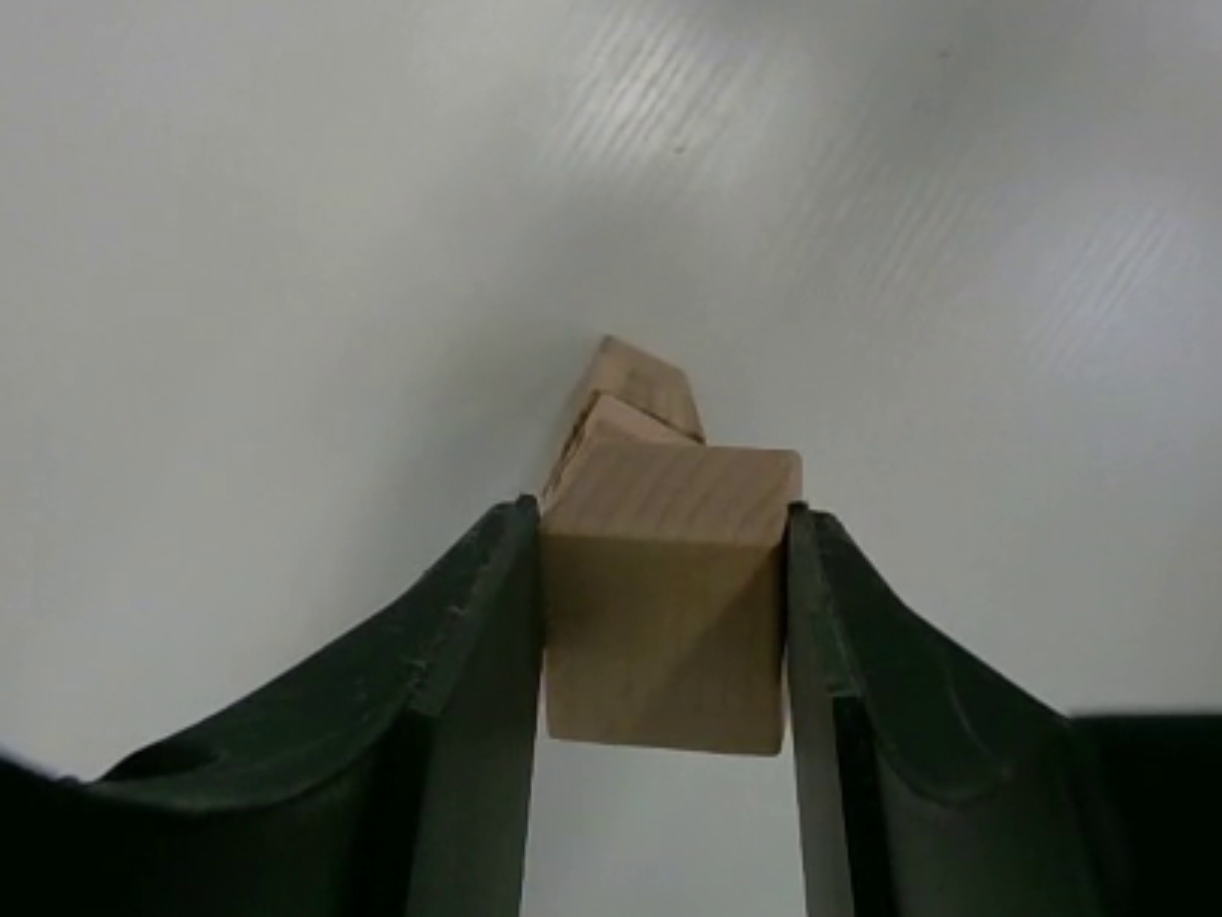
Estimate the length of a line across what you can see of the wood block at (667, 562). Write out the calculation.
Physical span ≈ 3.9 cm
Endpoints: (655, 745), (675, 444)
Apparent span = √((675 - 655)² + (745 - 444)²) = 302 px
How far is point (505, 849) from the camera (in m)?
0.12
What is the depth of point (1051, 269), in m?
0.40
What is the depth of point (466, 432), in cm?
38.8
